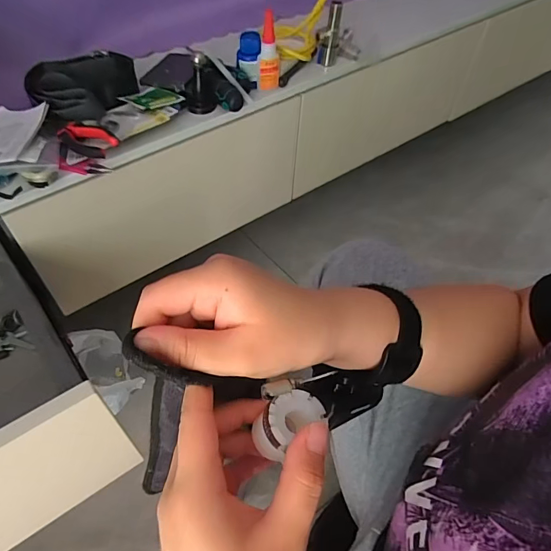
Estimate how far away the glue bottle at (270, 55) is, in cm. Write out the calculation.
Opposite edges: (271, 9), (269, 91)
Physical size: about 12.0 cm
Apparent size = sqrt((271 - 269)^2 + (91 - 9)^2) = 82 px
Focal length: about 410 px
Depth = focal length * physical size / apparent size = 410 * 12.0 / 82 = 60.0 cm
